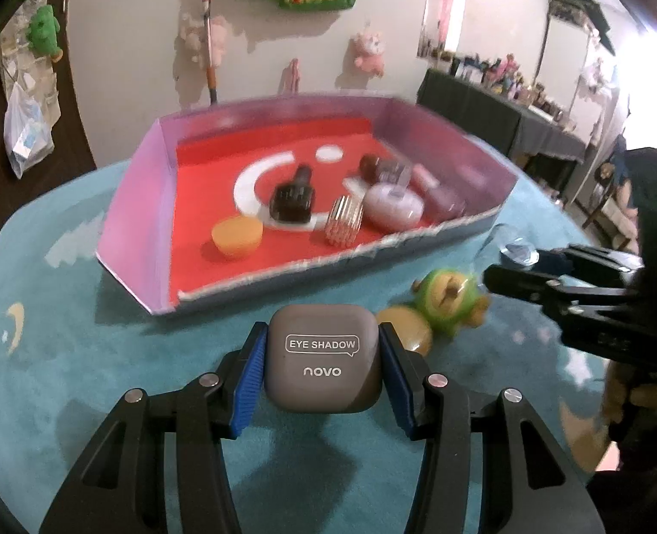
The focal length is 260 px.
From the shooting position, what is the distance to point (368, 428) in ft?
0.396

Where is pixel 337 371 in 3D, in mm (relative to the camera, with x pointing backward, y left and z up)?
(-97, -4, -41)

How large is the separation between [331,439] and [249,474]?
4.7cm

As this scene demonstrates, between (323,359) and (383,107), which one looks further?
(383,107)

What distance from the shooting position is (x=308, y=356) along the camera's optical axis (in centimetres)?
10.0

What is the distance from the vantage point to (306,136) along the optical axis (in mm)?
298

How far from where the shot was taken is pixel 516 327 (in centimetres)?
16.4

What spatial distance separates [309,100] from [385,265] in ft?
0.738

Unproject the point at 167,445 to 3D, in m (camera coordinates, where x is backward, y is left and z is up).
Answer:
(-0.099, 0.087, -0.099)

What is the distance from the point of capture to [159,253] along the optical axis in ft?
0.572

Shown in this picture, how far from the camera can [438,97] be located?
1.127 meters

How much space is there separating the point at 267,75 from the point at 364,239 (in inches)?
45.42

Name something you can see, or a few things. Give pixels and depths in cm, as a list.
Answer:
- pale oval case (393, 207): 20.0 cm
- black bottle (291, 201): 19.9 cm
- grey eye shadow case (324, 360): 10.0 cm
- tray (135, 210): 14.5 cm
- orange cup (237, 236): 17.1 cm
- studded cylinder (342, 220): 18.2 cm

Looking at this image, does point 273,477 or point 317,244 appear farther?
point 317,244

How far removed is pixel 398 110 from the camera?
12.07 inches

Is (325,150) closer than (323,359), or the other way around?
(323,359)

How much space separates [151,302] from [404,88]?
1569 millimetres

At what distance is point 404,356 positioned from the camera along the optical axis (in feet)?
0.298
